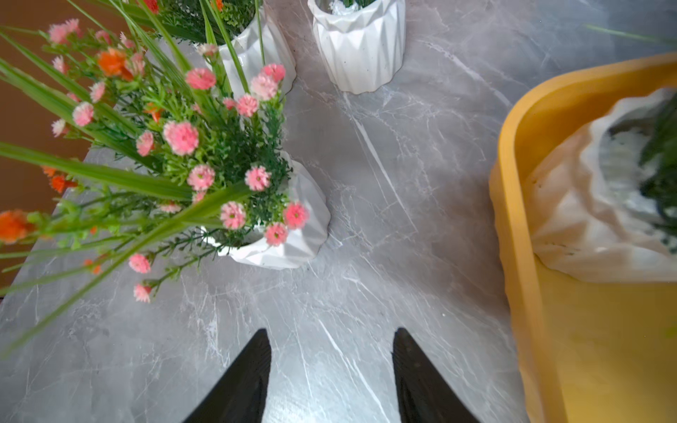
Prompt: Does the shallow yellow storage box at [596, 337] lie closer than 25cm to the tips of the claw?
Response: yes

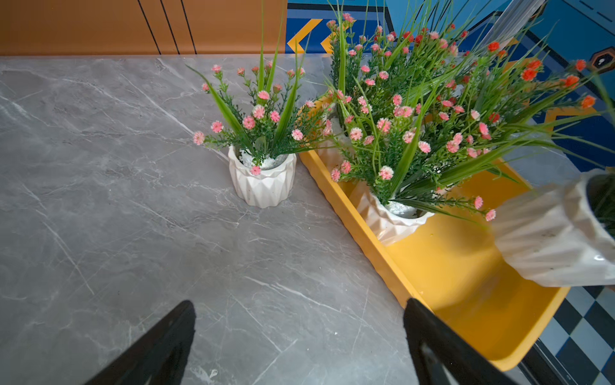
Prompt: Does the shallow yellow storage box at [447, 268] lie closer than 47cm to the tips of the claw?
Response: yes

